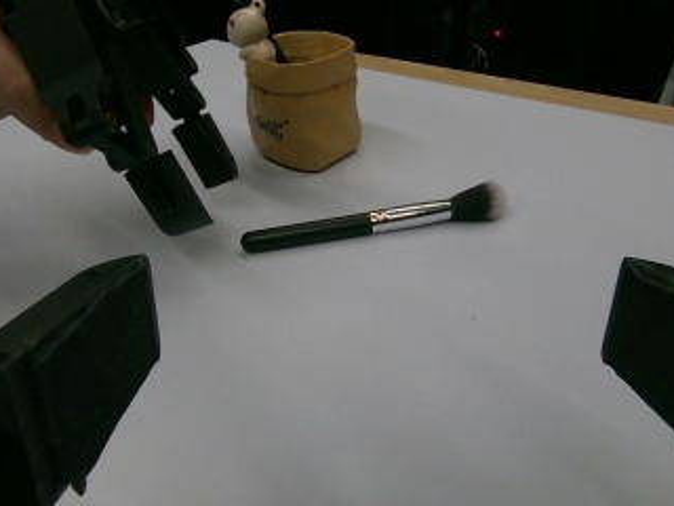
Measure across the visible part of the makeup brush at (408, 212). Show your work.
Actual size ≈ 14.7 cm
Edge pixels: (244, 235), (505, 199)
Size in pixels = √((505 − 244)² + (235 − 199)²) = 263 px
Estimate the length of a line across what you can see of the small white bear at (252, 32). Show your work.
Actual size ≈ 2.7 cm
Edge pixels: (228, 38), (269, 29)
Size in pixels = √((269 − 228)² + (38 − 29)²) = 42 px
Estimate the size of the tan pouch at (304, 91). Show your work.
Actual size ≈ 10.3 cm
Edge pixels: (304, 32), (304, 169)
Size in pixels = 169 − 32 = 137 px
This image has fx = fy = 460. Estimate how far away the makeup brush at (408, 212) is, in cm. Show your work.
Distance = focal length × actual size ÷ size in pixels = 460 × 14.7 ÷ 263 = 25.7 cm
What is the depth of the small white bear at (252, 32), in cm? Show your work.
Distance = focal length × actual size ÷ size in pixels = 460 × 2.7 ÷ 42 = 29.6 cm
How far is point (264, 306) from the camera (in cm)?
22.6
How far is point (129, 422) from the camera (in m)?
0.182
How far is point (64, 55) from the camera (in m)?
0.172
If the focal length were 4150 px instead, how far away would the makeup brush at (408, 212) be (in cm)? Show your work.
Distance = focal length × actual size ÷ size in pixels = 4150 × 14.7 ÷ 263 = 232.0 cm
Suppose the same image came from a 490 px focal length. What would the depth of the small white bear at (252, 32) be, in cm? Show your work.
Distance = focal length × actual size ÷ size in pixels = 490 × 2.7 ÷ 42 = 31.5 cm
